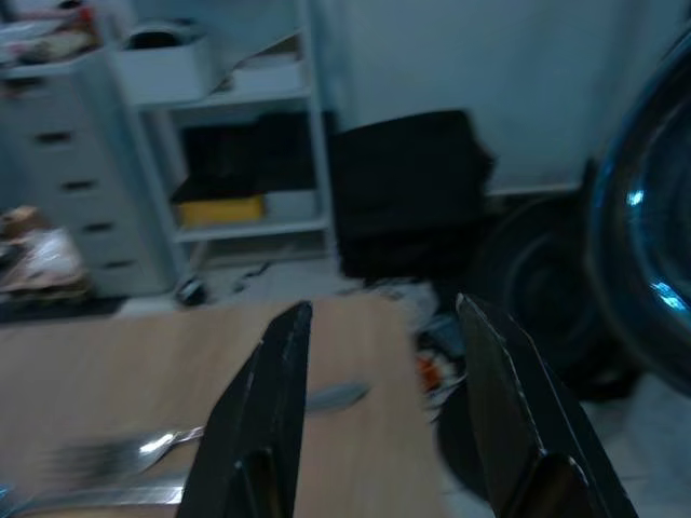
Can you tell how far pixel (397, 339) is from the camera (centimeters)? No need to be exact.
33
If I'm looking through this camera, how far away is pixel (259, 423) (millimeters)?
66
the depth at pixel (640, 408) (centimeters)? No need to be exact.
91
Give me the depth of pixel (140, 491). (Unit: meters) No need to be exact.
0.25
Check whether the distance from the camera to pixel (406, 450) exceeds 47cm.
No
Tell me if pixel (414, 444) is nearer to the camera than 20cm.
No
